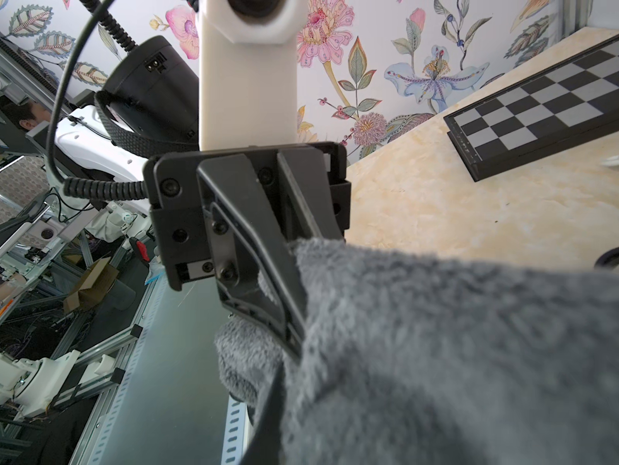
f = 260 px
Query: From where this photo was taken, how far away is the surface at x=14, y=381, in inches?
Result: The surface at x=14, y=381 sits about 29.2in away.
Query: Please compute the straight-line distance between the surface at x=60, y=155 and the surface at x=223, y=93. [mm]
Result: Roughly 279mm.
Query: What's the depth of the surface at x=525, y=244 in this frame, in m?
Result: Somewhere near 0.348m.
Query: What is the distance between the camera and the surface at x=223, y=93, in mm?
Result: 106mm, roughly.
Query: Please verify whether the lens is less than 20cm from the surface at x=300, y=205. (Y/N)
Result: Y.
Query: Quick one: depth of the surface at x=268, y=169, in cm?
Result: About 11.1cm from the camera.
